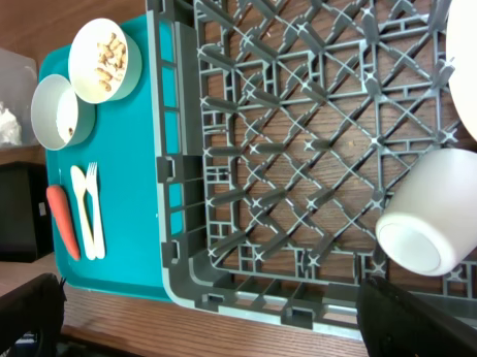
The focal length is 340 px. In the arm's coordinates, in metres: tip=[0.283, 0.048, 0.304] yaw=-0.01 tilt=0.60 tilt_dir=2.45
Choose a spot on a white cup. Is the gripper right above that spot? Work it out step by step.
White cup: pixel (452, 201)
Where the gripper would land: (343, 185)
Offset right in the picture ≈ 0.084 m
Offset up in the picture ≈ 0.004 m
Picture right, in the arm's axes = (cos(yaw), sin(yaw)) = (cos(-0.01), sin(-0.01)) = (1.000, -0.010)
Picture up, in the arm's axes = (-sin(yaw), cos(yaw)) = (0.010, 1.000)
Move = offset right × picture right + offset up × picture up = 0.084 × (1.000, -0.010) + 0.004 × (0.010, 1.000) = (0.084, 0.003) m
Target = tip + move = (0.283, 0.048) + (0.084, 0.003) = (0.367, 0.051) m
Distance to move = √(0.084² + 0.003²) = 0.084 m
Lined up (within 0.02 m)? 0.084 ≥ 0.02, so no
